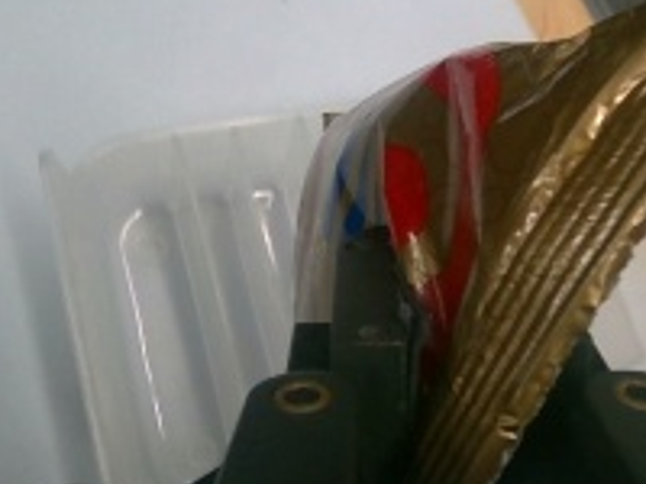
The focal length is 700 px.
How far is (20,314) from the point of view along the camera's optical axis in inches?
11.38

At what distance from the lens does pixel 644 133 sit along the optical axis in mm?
70

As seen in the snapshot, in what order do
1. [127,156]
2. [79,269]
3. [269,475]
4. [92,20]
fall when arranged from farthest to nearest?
[92,20]
[79,269]
[127,156]
[269,475]

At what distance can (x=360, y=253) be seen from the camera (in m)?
0.094

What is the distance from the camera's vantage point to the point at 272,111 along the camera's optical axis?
13.43 inches

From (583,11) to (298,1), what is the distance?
0.607 feet

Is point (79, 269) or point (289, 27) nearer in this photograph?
point (79, 269)

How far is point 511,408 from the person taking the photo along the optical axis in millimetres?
72

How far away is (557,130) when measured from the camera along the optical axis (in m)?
0.074

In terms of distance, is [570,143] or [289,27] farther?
[289,27]

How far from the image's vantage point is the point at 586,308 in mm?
70

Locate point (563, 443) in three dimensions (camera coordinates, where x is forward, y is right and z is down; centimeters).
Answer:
(7.3, 2.6, 2.2)

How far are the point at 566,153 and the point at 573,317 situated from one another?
1.7cm

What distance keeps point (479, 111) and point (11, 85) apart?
0.290m

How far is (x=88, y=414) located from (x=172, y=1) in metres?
0.201

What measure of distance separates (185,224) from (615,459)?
26.4cm

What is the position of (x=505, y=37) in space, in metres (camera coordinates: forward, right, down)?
(0.383, 0.102, -0.114)

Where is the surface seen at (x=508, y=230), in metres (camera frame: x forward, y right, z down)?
(0.074, 0.020, -0.001)

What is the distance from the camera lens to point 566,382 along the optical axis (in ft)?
0.250

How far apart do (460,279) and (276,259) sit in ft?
0.777

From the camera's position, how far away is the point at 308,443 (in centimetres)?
6.5

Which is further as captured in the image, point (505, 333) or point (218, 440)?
point (218, 440)

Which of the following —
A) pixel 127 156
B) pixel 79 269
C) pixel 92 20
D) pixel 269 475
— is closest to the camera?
pixel 269 475
